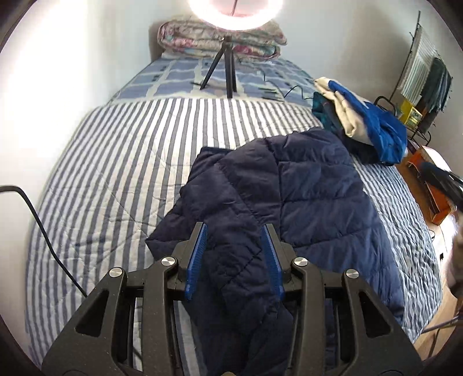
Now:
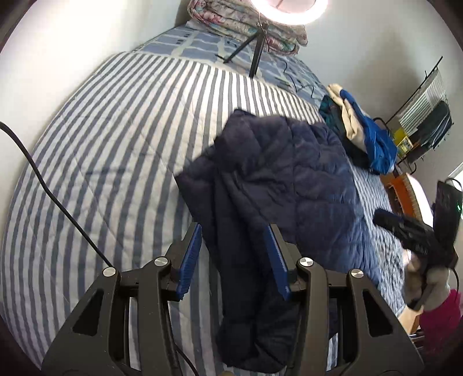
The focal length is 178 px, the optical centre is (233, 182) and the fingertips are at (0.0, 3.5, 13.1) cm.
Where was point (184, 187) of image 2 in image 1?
[155, 250]
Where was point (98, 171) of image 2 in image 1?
[84, 242]
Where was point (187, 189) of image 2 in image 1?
[157, 251]
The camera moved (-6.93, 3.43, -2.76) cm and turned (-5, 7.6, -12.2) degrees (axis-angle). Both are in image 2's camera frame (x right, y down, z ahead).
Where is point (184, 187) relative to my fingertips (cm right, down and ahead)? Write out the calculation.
Match in image 1: (155, 250)
Lens distortion: too large to triangulate
Depth ≈ 19.7 cm
Right of the camera = (x − centre x) × depth ÷ focal length = (184 − 233) × 19.7 ÷ 178 = -5.4 cm
Down from the camera = (y − centre y) × depth ÷ focal length = (187 − 182) × 19.7 ÷ 178 = 0.6 cm
From the fingertips = (right, down, depth) − fingertips = (-5.4, 0.6, 19.7) − (0.0, 3.5, 13.1) = (-5.4, -2.9, 6.6) cm
Would the fingertips close on that exact spot? no
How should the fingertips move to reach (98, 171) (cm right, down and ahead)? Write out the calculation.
Match in image 1: (84, 242)
Lens distortion: too large to triangulate
Depth ≈ 17.2 cm
Right of the camera ≈ -16.6 cm
Down from the camera ≈ -1.4 cm
From the fingertips = (right, down, depth) − fingertips = (-16.6, -1.4, 17.2) − (0.0, 3.5, 13.1) = (-16.6, -4.9, 4.1) cm
Would the fingertips close on that exact spot? no
